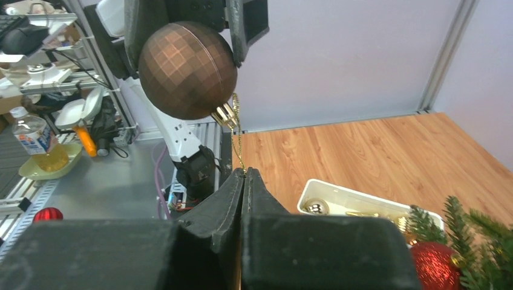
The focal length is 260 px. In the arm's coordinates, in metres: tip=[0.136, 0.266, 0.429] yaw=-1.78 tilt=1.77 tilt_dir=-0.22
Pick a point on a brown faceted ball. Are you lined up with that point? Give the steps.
Brown faceted ball: at (187, 69)
Spot straight below the gripper: below the picture
Gap right in the picture ≈ -0.019 m
Gap up in the picture ≈ 0.001 m
Picture right, in the arm's axes = (cos(yaw), sin(yaw)) = (cos(-1.78), sin(-1.78)) = (-0.208, -0.978)
Picture up, in the arm's axes = (-sin(yaw), cos(yaw)) = (0.978, -0.208)
Move = gap right × picture right + gap up × picture up = -0.019 × (-0.208, -0.978) + 0.001 × (0.978, -0.208) = (0.005, 0.018) m
Target = tip + move = (0.136, 0.266) + (0.005, 0.018) = (0.141, 0.284) m
Distance to move = √(0.005² + 0.018²) = 0.019 m
Lined up (within 0.02 m)? 0.019 < 0.02, so yes
